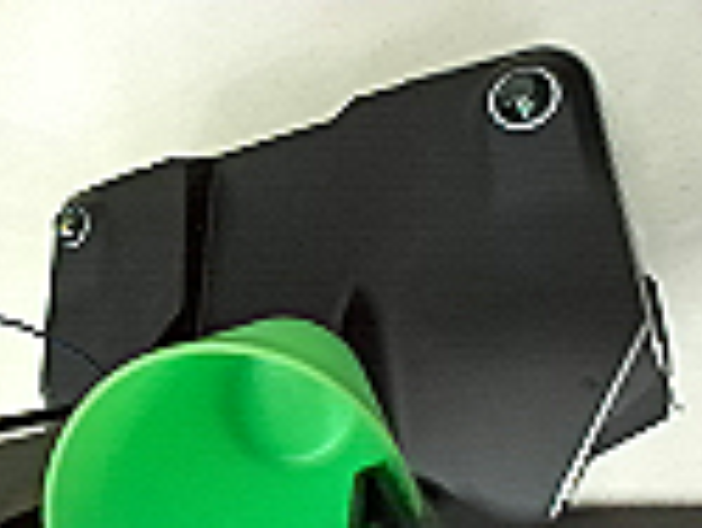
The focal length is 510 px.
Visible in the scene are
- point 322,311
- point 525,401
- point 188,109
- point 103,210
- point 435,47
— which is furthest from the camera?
point 188,109

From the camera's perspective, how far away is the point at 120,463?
0.14 meters

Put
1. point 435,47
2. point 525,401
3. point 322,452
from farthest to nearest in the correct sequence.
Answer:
point 435,47
point 525,401
point 322,452

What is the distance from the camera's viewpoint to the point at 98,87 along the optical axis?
1054 mm

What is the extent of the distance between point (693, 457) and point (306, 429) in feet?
1.97

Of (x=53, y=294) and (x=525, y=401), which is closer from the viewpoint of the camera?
(x=525, y=401)

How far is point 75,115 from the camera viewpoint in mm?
1076

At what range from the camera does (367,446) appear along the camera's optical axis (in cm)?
17.0

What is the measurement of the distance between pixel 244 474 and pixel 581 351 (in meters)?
0.29

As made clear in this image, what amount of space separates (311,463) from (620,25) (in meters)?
0.72

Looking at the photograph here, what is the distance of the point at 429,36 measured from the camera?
781 mm

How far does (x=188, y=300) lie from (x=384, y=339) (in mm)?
237

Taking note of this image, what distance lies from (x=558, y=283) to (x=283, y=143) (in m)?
0.34

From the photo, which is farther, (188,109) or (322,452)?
(188,109)

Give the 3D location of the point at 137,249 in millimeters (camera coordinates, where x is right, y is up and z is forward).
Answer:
(-252, 17, 584)

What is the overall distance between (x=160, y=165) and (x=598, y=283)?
48.5cm

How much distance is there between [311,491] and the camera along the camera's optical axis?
17.5 centimetres

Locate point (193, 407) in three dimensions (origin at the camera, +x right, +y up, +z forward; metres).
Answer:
(-0.054, -0.049, 0.170)

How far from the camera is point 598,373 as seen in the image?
1.224 ft

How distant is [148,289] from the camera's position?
562 millimetres

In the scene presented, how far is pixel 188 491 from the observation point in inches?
6.30

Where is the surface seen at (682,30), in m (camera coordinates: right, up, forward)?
(0.406, 0.287, 0.650)

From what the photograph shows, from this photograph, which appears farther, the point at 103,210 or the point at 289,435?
the point at 103,210
